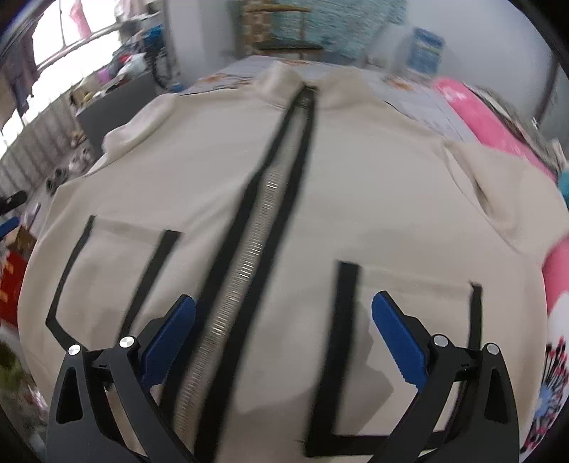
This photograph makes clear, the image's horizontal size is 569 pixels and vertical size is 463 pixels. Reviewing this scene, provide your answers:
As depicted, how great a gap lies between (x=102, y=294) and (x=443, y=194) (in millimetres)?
306

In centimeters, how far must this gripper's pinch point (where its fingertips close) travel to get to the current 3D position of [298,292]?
1.0

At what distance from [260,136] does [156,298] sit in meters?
0.173

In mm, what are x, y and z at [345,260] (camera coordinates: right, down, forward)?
(42, 16, 138)

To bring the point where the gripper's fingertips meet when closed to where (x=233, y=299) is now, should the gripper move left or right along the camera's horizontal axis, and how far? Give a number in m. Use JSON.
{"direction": "left", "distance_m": 0.030}

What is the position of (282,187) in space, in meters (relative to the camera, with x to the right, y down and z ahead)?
(0.001, -0.036, 0.165)

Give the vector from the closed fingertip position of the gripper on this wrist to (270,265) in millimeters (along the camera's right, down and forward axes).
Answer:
(-8, -18, 8)

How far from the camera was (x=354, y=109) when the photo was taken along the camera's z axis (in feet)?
0.789

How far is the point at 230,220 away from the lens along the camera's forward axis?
0.154 metres

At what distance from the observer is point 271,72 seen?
0.249m

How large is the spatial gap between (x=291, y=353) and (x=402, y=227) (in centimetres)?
11.7

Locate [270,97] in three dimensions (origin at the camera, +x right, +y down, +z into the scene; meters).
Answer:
(-0.016, -0.185, 0.251)

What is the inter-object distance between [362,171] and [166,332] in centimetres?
18.3

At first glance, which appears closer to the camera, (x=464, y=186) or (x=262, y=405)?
(x=262, y=405)

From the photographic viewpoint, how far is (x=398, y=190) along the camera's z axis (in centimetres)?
16.6

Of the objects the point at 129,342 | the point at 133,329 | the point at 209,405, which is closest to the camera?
the point at 129,342

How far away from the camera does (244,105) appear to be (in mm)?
250

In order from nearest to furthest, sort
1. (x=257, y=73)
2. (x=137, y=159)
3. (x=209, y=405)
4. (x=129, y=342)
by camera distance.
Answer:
(x=129, y=342)
(x=209, y=405)
(x=137, y=159)
(x=257, y=73)

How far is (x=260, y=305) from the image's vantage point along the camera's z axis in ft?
0.403

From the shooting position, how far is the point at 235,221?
0.505 ft

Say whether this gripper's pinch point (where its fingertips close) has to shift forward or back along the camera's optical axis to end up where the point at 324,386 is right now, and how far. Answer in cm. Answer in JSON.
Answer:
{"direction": "back", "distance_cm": 3.3}

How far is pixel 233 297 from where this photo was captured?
0.125m

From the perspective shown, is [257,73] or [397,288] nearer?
[397,288]

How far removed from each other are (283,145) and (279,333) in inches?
6.34

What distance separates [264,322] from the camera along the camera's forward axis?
11.7cm

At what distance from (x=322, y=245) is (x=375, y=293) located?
47 mm
